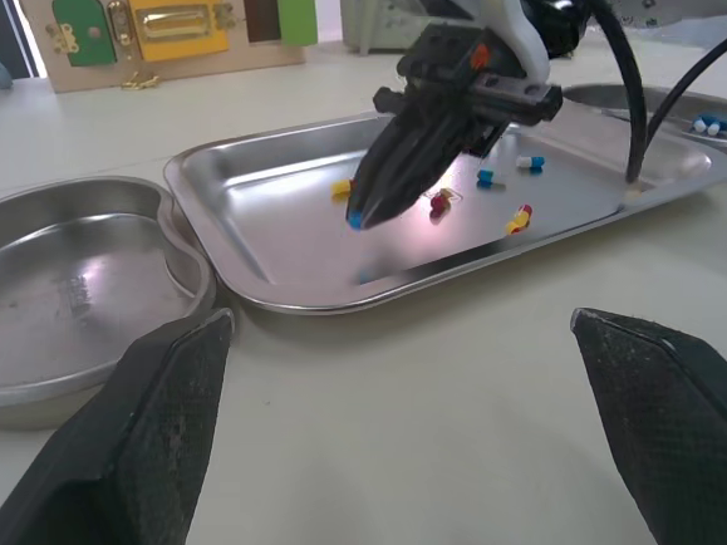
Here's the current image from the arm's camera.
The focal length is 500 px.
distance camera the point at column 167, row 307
About 216 millimetres.

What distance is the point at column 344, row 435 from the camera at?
About 161 millimetres.

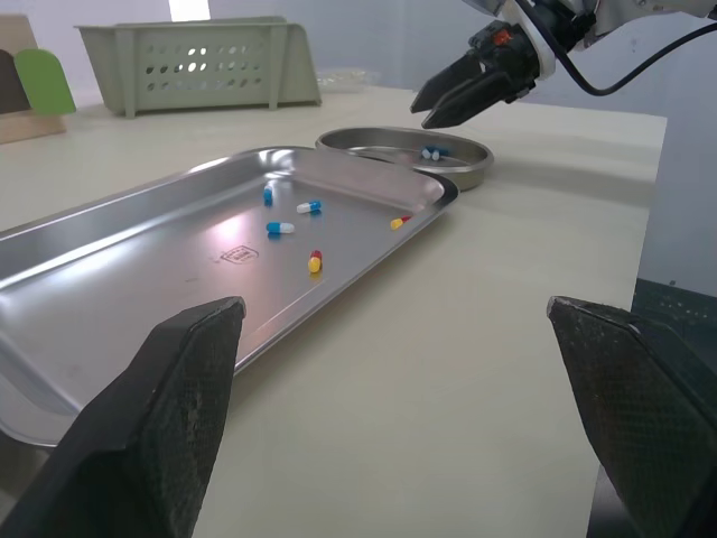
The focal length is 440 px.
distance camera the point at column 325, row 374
About 202 millimetres.

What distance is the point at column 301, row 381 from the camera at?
About 198 millimetres.

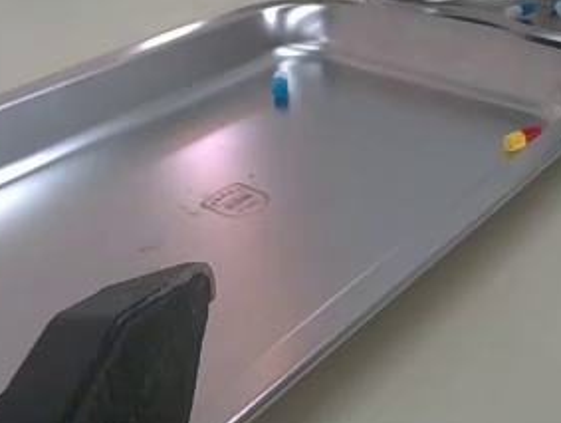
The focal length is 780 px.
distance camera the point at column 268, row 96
About 390 millimetres.

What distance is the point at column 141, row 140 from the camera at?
About 360 millimetres.

